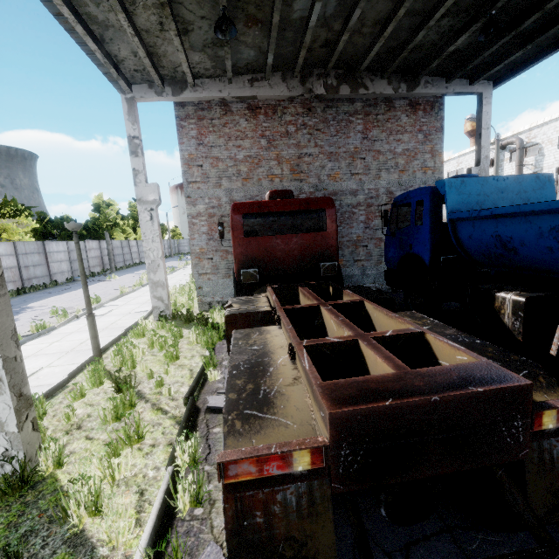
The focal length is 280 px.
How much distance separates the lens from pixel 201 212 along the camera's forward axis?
1076cm

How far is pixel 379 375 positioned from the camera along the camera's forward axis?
2090 mm

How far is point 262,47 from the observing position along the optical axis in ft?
27.5

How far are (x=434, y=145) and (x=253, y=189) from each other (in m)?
7.69

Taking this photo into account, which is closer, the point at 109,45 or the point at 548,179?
the point at 548,179

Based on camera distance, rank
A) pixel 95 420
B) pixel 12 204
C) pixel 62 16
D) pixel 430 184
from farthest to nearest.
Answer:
pixel 12 204
pixel 430 184
pixel 62 16
pixel 95 420

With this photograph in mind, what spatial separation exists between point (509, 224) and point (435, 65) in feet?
26.9

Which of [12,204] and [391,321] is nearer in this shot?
[391,321]

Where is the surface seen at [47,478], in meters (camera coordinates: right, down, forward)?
(-2.87, 2.46, 3.46)

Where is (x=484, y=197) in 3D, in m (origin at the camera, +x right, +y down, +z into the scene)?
(4.72, -1.88, 6.45)

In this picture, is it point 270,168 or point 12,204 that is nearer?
point 270,168

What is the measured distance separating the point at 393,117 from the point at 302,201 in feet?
22.9

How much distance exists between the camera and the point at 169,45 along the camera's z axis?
7.73m

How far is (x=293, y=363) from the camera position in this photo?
2861 millimetres

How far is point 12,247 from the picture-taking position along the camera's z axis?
65.9ft

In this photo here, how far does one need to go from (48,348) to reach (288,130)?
10.8 m

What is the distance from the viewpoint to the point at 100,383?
5.69 metres

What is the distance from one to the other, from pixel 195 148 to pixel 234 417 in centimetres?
1055

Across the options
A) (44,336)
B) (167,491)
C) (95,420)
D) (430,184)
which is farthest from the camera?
(430,184)

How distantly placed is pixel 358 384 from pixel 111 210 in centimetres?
4758

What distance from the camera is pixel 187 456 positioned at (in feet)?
11.4

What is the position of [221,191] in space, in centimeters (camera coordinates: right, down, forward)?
(-223, -337, 1073)

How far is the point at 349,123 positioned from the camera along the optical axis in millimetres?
10961
